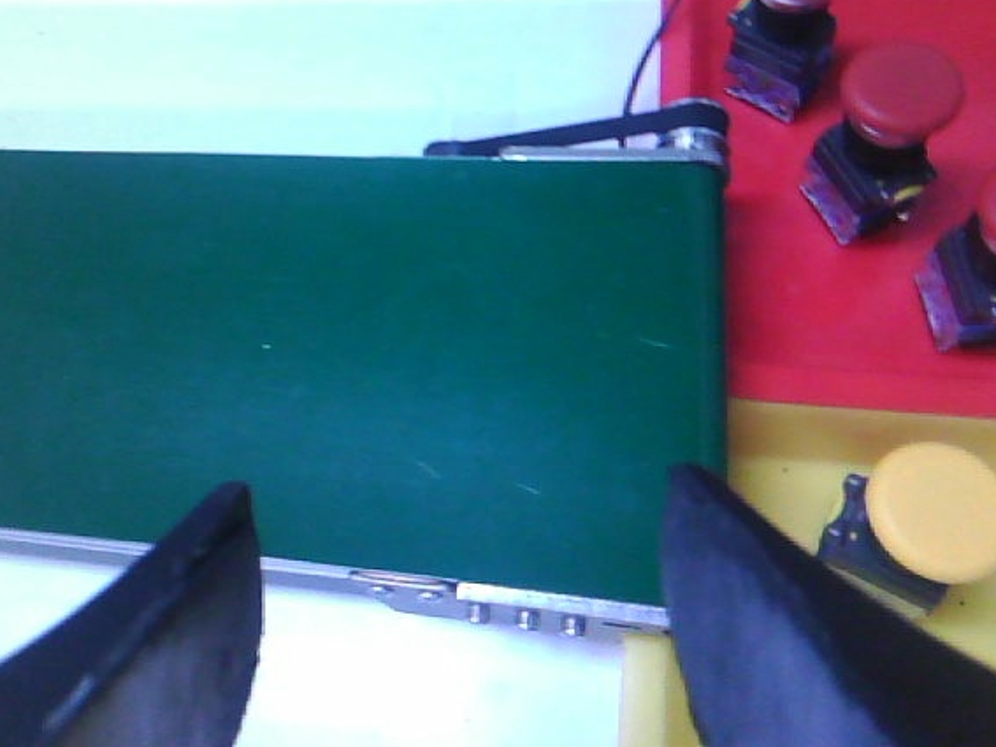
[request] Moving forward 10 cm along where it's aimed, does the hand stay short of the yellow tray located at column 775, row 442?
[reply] yep
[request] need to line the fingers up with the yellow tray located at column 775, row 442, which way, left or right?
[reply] right
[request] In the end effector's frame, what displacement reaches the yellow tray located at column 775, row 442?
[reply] right by 11.5 cm, down by 8.9 cm, forward by 18.5 cm
